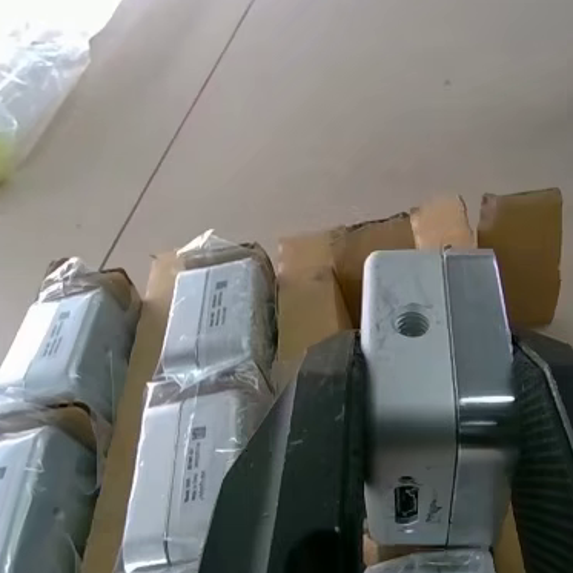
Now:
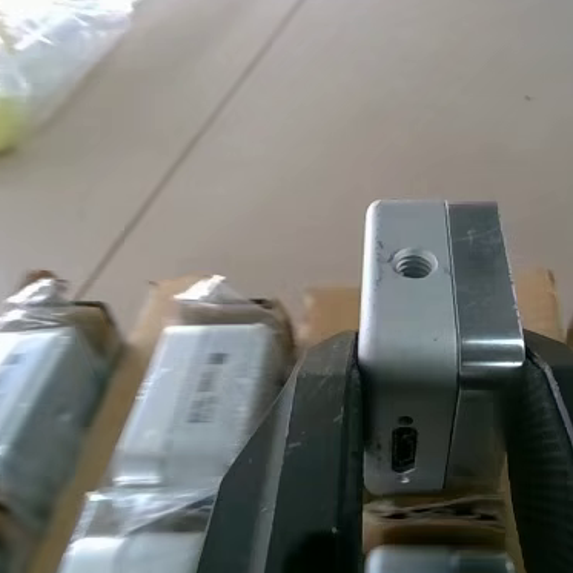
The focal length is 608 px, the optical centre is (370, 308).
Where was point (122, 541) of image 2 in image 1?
[178, 404]
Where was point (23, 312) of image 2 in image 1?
[61, 284]
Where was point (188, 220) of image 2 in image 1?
[172, 214]
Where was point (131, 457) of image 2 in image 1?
[172, 357]
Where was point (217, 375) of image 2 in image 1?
[223, 295]
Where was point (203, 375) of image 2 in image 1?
[212, 297]
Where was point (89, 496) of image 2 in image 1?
[145, 387]
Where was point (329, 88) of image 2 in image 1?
[277, 89]
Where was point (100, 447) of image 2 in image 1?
[142, 368]
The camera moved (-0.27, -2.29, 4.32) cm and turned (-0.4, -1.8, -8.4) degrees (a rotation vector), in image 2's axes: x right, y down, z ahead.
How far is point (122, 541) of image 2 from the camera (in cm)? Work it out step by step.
Match in image 1: (178, 404)
Lens distortion: small
Without the rotation = (178, 404) rotated by (0.4, 1.8, 8.4) degrees = (187, 371)
Shift in y = 371 − 541 = -170 px
Pixels from centre = 371 − 308 = 63 px
Depth = (focal length × move down − pixels from centre × move ahead) ÷ shift = (608 × (-2.29) − 63 × 4.32) ÷ (-170) = (-1392.32 − 272.16) ÷ (-170) = -1664.48 ÷ (-170) = 9.8 cm
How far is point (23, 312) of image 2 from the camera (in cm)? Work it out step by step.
Match in image 1: (61, 284)
Lens distortion: small
Without the rotation = (61, 284) rotated by (0.4, 1.8, 8.4) degrees = (91, 237)
Shift in y = 237 − 312 = -75 px
Pixels from centre = 237 − 308 = -71 px
Depth = (focal length × move down − pixels from centre × move ahead) ÷ shift = (608 × (-2.29) − (-71) × 4.32) ÷ (-75) = (-1392.32 − (-306.72)) ÷ (-75) = -1085.6 ÷ (-75) = 14.5 cm
